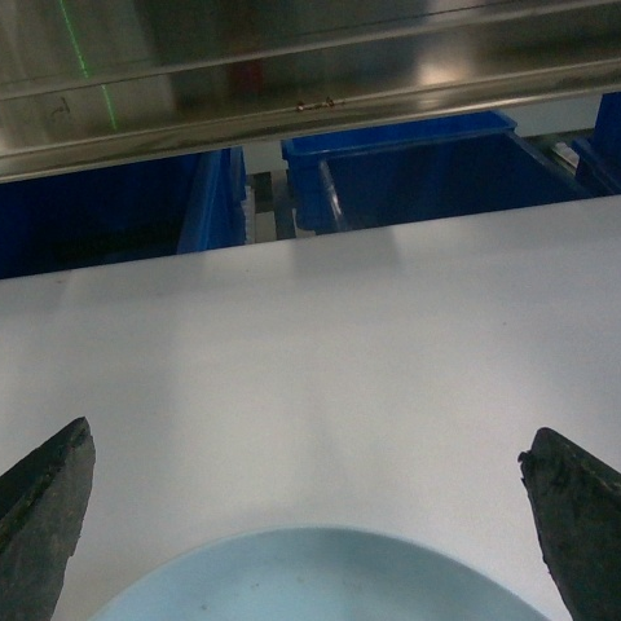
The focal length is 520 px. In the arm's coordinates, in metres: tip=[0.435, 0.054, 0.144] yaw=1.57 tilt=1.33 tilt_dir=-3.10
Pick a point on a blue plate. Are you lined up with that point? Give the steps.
Blue plate: pixel (317, 575)
Spot straight below the gripper: (330, 594)
Error right in the picture ≈ -0.004 m
Error up in the picture ≈ 0.006 m
Picture right, in the arm's axes = (cos(yaw), sin(yaw)) = (cos(1.57), sin(1.57)) = (0.001, 1.000)
Picture up, in the arm's axes = (-sin(yaw), cos(yaw)) = (-1.000, 0.001)
Move = error right * picture right + error up * picture up = -0.004 * (0.001, 1.000) + 0.006 * (-1.000, 0.001) = (-0.006, -0.004) m
Goal = tip + move = (0.435, 0.054) + (-0.006, -0.004) = (0.429, 0.050) m
Distance to move = sqrt((-0.006)^2 + (-0.004)^2) = 0.007 m
Lined up (within 0.02 m)? 0.007 < 0.02, so yes
